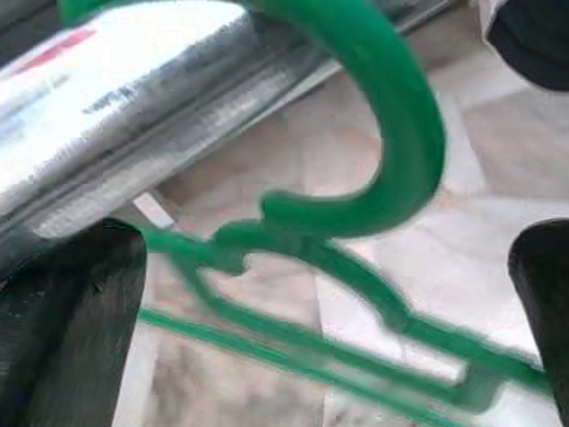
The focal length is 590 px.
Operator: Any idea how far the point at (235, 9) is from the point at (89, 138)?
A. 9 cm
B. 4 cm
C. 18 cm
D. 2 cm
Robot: D. 2 cm
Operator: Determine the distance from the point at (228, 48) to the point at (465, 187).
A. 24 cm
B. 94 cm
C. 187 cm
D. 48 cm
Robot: B. 94 cm
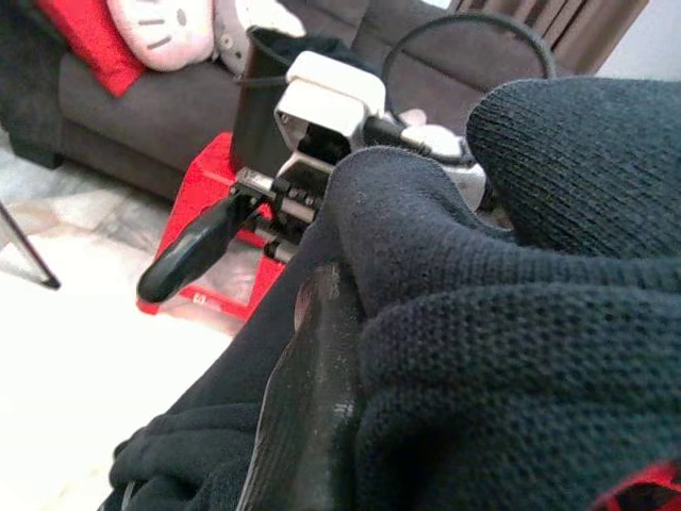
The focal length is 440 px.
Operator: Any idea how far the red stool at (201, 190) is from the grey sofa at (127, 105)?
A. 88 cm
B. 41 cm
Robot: B. 41 cm
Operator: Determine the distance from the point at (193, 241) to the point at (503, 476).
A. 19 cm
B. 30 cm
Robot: A. 19 cm
